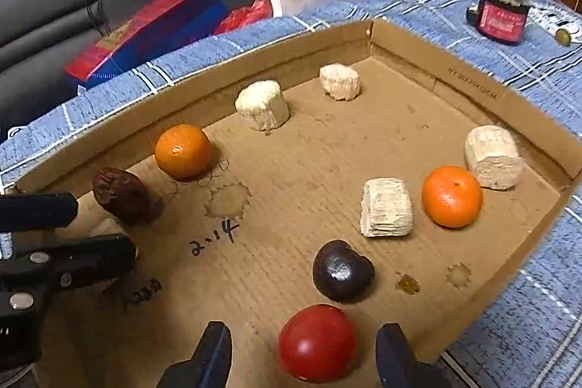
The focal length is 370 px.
Q1. Does nudging the red jar toward the right edge of the picture mean closing in on the red date sideways?
A1. no

Q2. Splitting the picture with one vertical line so the red tomato at <318, 344> and the red jar land on different sides, which side gets the red jar: right or left?
A2. right

Q3. Rotating the picture 90 degrees counterclockwise, which would sit farther right, the red tomato at <318, 344> or the dark chestnut?
A3. the red tomato

Q4. Suppose the red date got nudged directly away from the dark chestnut. Would it move to the left or right in the image?
A4. left

Q5. If the only one of the red jar and the dark chestnut left unmoved is the one nearest the lens, is the red jar left unmoved?
A5. no

Q6. In top-left-origin pixel coordinates, would checking whether the y of the red tomato at <318, 344> is below the y of the dark chestnut numerically return true?
A6. no

